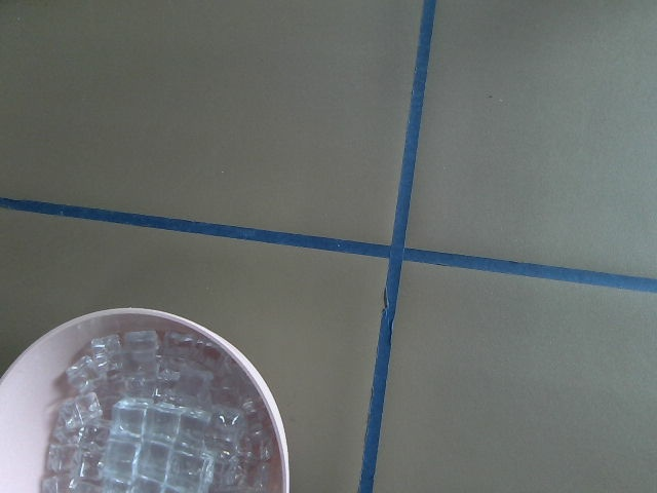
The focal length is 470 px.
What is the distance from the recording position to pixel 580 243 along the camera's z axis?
36.3 centimetres

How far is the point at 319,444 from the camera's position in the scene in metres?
0.366

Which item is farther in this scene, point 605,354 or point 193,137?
point 193,137

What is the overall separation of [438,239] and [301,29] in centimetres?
21.5

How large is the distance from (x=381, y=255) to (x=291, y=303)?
0.082 metres

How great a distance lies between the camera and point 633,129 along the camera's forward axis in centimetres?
36.7

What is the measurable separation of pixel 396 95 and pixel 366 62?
0.038m

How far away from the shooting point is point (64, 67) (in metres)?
0.429

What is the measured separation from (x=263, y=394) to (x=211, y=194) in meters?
0.188

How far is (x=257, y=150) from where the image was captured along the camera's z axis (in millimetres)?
400

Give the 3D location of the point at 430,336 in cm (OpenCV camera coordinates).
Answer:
(7.8, 7.1, 36.8)

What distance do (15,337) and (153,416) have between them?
17.1 cm

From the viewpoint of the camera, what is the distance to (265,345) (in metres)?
0.380

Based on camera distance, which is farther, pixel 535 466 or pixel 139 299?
pixel 139 299

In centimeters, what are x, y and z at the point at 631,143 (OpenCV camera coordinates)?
(23.4, -7.9, 36.7)

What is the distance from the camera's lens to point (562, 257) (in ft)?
1.193

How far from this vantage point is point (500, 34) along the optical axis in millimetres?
388

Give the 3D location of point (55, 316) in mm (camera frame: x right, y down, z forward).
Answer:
(-233, 61, 403)

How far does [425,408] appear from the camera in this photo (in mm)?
362

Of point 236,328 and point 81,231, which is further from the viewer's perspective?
point 81,231

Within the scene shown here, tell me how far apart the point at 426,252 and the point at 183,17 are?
29.7 centimetres
